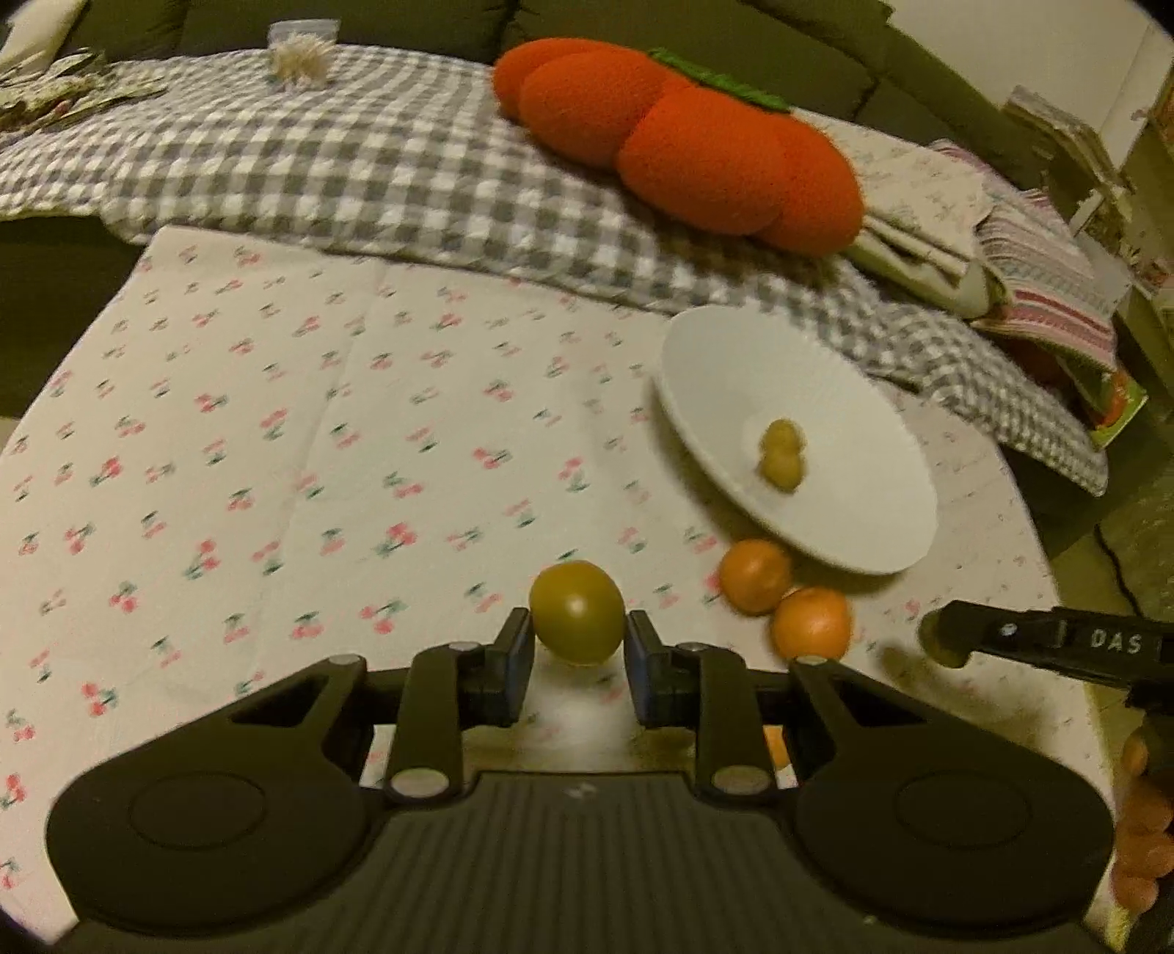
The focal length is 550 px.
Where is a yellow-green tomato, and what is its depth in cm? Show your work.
Pixel: (577, 611)
Edges: (567, 561), (589, 667)
Apparent span = √((589 - 567)² + (667 - 561)²) = 108 px
Physical span ≈ 3.1 cm
Distance = focal length × physical span / apparent span = 550 × 3.1 / 108 = 15.8 cm
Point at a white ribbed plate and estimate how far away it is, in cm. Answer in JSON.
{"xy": [866, 456], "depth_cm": 35.0}
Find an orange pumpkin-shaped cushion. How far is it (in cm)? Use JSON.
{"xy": [683, 140], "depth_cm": 31.9}
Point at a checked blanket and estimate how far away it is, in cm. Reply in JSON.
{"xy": [294, 169], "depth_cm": 29.7}
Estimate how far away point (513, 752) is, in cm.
19.0
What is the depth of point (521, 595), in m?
0.231
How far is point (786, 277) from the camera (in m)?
0.427
